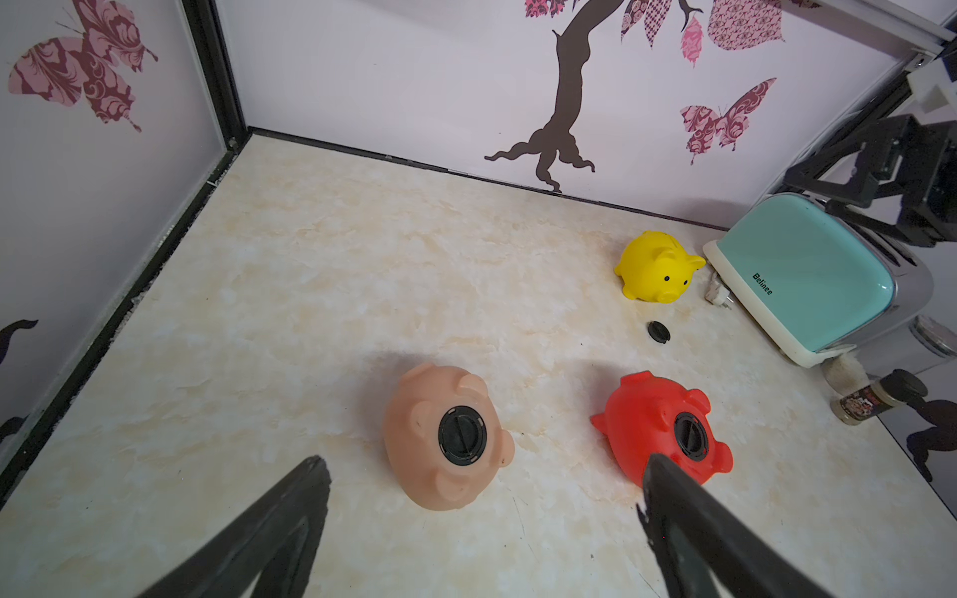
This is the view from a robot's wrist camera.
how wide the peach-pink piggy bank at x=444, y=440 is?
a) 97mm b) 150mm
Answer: a
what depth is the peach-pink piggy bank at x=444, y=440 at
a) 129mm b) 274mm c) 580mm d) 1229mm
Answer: b
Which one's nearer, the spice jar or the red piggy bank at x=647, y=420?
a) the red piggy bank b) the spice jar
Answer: a
